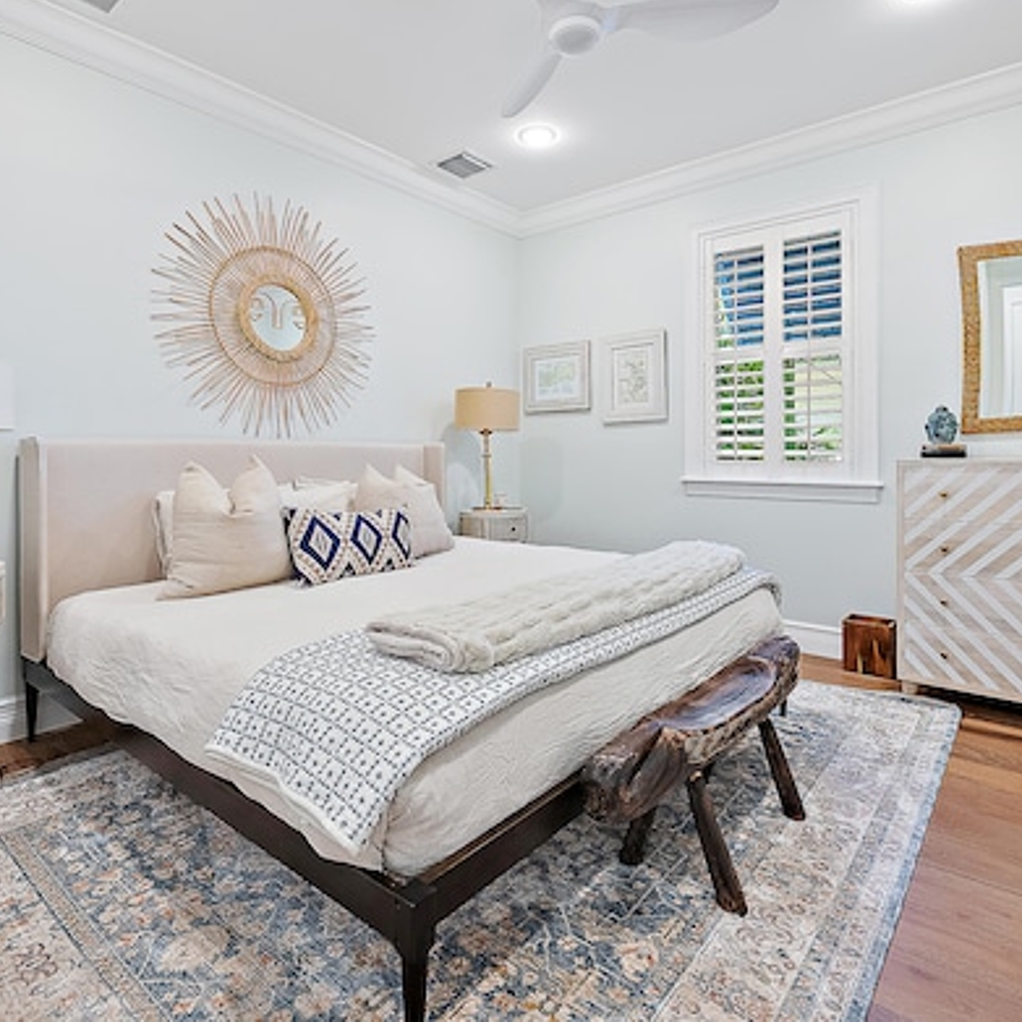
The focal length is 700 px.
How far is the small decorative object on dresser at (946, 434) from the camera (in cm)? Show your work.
Edge pixels: (943, 405), (943, 457)
Actual span ≈ 23.8 cm
Span in the image = 457 − 405 = 52 px
Distance = focal length × actual span / span in the image = 700 × 23.8 / 52 = 320.4 cm
